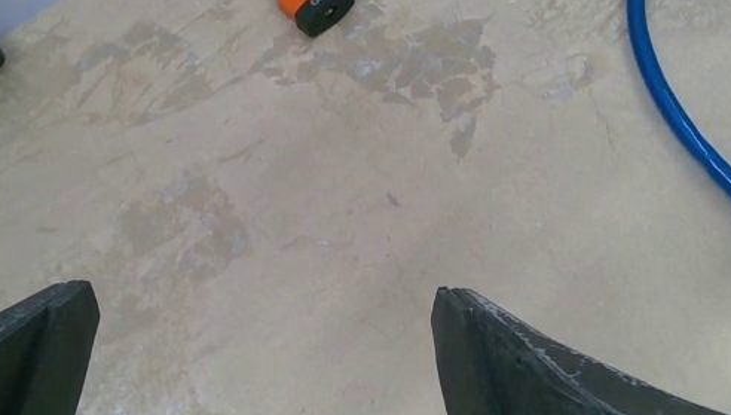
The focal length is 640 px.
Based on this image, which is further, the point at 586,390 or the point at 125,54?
the point at 125,54

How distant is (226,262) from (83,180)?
0.128m

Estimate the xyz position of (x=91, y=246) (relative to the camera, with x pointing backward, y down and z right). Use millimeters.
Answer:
(-417, 26, -186)

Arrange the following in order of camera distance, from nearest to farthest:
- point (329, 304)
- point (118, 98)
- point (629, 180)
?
point (329, 304)
point (629, 180)
point (118, 98)

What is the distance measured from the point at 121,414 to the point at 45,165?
19.4 cm

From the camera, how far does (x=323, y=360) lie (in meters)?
0.379

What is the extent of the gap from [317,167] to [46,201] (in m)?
0.195

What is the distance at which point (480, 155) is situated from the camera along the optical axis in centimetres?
43.2

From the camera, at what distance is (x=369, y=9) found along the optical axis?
19.29 inches

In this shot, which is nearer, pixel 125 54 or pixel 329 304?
pixel 329 304

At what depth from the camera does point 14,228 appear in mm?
425

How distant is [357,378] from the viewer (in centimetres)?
37.4

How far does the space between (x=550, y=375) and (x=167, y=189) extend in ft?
1.241

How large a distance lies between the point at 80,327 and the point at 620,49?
428 millimetres

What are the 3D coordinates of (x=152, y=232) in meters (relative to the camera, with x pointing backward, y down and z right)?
(-0.419, 0.017, -0.144)

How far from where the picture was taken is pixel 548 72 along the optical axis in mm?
458

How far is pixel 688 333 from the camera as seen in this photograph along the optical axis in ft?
1.242

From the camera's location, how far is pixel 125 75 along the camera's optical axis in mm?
477

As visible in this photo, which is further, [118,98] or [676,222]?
[118,98]

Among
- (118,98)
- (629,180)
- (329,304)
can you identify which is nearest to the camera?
(329,304)

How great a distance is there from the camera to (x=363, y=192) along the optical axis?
424 mm

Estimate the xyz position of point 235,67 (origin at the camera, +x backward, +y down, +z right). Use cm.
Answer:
(-47.4, -10.6, -9.9)
